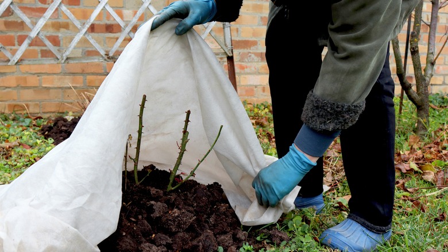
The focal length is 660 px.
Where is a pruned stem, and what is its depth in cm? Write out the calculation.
Pixel: (139, 139)
Edges: (135, 183), (143, 94)
Span in the image = sqrt((143 - 135)^2 + (183 - 94)^2) = 89 px
Physical span: about 29.6 cm
Depth = focal length * physical span / span in the image = 660 * 29.6 / 89 = 219.5 cm
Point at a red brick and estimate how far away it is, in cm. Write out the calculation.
Pixel: (39, 41)
Edges: (17, 40), (60, 41)
Span in the image = sqrt((60 - 17)^2 + (41 - 40)^2) = 43 px
Physical span: about 25.8 cm
Depth = focal length * physical span / span in the image = 660 * 25.8 / 43 = 396.0 cm
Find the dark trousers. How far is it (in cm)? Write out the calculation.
Pixel: (355, 140)
Edges: (273, 19), (390, 224)
Span in the image = sqrt((390 - 273)^2 + (224 - 19)^2) = 236 px
Physical span: about 81.4 cm
Depth = focal length * physical span / span in the image = 660 * 81.4 / 236 = 227.6 cm
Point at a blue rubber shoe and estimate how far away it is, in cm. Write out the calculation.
Pixel: (310, 202)
Edges: (294, 202), (324, 203)
Span in the image = sqrt((324 - 294)^2 + (203 - 202)^2) = 30 px
Physical span: about 11.7 cm
Depth = focal length * physical span / span in the image = 660 * 11.7 / 30 = 257.4 cm
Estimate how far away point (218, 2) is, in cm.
242.7
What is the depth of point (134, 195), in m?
2.22
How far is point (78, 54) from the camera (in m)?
4.03
